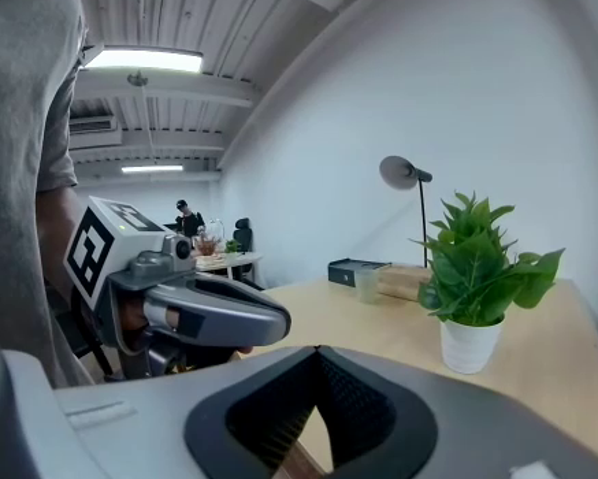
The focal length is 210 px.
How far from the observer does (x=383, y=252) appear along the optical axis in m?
1.211

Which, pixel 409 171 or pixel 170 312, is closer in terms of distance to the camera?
pixel 170 312

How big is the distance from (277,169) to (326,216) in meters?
1.007

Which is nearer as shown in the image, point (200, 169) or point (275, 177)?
point (275, 177)

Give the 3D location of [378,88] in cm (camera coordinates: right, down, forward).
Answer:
(47.6, -95.7, 108.2)

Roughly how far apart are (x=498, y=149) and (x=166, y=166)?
4.741 m

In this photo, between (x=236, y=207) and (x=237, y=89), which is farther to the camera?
(x=236, y=207)

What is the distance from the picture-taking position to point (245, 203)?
3.334 metres

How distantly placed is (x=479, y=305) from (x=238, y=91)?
3051mm

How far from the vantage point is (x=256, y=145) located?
2749mm

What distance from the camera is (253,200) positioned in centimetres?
300.4

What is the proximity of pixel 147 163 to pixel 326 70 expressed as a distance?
15.766 feet

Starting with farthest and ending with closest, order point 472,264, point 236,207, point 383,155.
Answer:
1. point 236,207
2. point 383,155
3. point 472,264

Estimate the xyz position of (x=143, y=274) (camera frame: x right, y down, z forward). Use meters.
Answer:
(-0.115, 0.024, 0.134)

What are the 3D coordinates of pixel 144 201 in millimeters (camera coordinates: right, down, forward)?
(-3592, -886, 4257)

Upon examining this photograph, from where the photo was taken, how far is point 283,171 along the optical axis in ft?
7.138

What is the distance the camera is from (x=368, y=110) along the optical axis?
1173mm

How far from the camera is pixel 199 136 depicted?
11.836 feet

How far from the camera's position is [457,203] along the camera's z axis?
2.635ft

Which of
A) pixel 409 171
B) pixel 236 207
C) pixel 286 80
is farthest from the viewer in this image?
pixel 236 207

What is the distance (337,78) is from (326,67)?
0.687 ft

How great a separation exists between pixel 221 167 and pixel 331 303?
15.677 ft

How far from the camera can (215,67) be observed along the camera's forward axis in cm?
200.8
